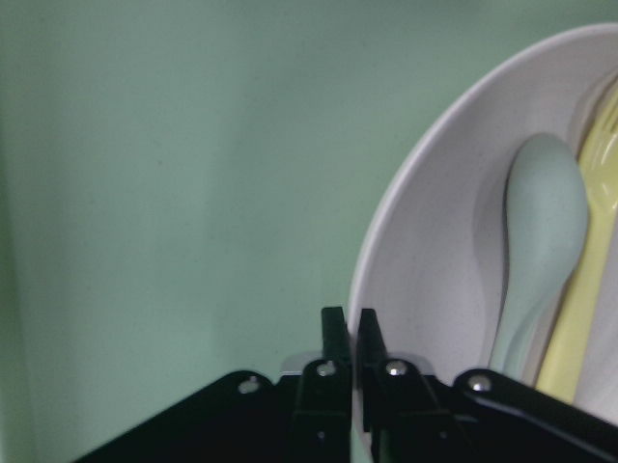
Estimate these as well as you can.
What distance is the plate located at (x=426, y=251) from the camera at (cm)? ~16.1 cm.
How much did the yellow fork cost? I can't tell the fork's price from this photo.
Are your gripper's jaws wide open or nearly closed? They are nearly closed, with the rim of the white dish between them.
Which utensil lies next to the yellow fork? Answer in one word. Spoon
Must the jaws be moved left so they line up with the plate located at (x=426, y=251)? No.
